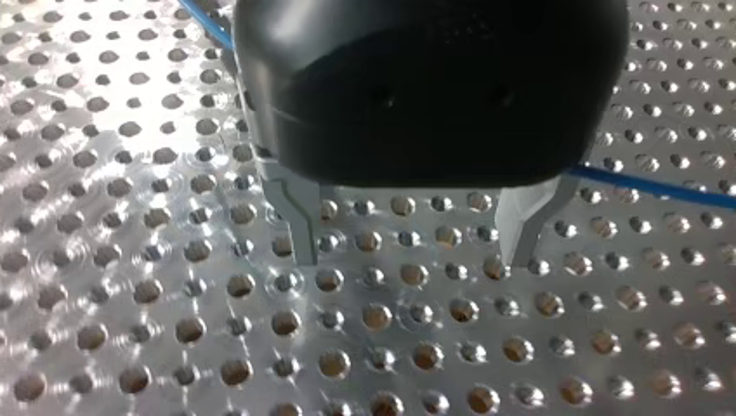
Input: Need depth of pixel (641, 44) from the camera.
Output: 25.1 cm
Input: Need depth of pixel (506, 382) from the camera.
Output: 15.7 cm
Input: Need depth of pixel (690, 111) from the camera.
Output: 22.7 cm
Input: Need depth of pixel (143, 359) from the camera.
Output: 15.4 cm
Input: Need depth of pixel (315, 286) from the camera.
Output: 17.0 cm
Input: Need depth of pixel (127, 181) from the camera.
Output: 18.8 cm
